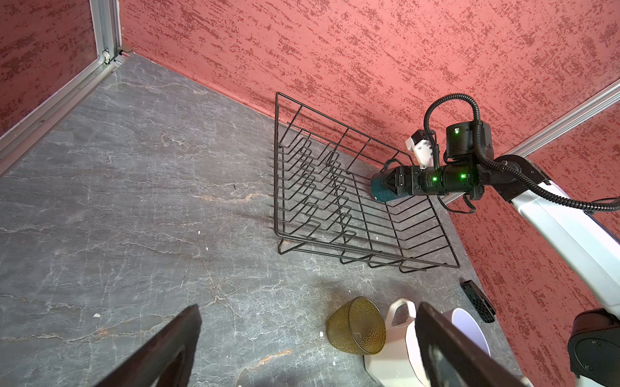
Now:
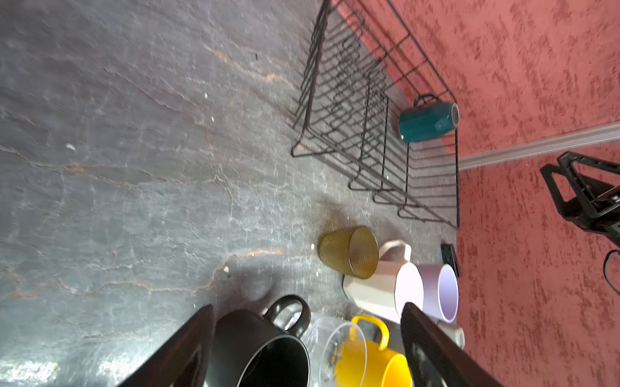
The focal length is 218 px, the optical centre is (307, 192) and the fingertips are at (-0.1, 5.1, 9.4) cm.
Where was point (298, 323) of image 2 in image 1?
out of view
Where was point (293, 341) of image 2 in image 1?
out of view
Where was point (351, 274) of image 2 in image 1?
[365, 353]
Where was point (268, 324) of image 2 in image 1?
out of view
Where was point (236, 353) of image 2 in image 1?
out of view
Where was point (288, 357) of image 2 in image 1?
out of view
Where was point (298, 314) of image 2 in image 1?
out of view
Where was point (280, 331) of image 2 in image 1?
out of view
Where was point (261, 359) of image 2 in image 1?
out of view
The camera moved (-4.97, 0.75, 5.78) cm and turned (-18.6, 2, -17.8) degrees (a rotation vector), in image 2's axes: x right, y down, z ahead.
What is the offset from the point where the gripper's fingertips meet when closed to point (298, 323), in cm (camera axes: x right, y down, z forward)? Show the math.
Same point in image 1: out of view, so can't triangulate
Estimated depth ≈ 24.4 cm
Right of the camera ≈ -1.0 cm
Down from the camera ≈ 13.8 cm
Offset = (right, down, depth) - fingertips = (-1.0, 13.8, 24.4) - (-0.1, 5.1, 9.4) = (-0.9, 8.7, 15.0) cm
Would closing now pinch that exact spot? no
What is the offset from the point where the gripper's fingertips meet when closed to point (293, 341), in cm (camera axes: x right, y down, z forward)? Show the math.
Same point in image 1: out of view, so can't triangulate
Estimated depth ≈ 22.1 cm
Right of the camera ≈ -1.5 cm
Down from the camera ≈ 14.2 cm
Offset = (right, down, depth) - fingertips = (-1.5, 14.2, 22.1) - (-0.1, 5.1, 9.4) = (-1.4, 9.1, 12.7) cm
Would closing now pinch that exact spot? no
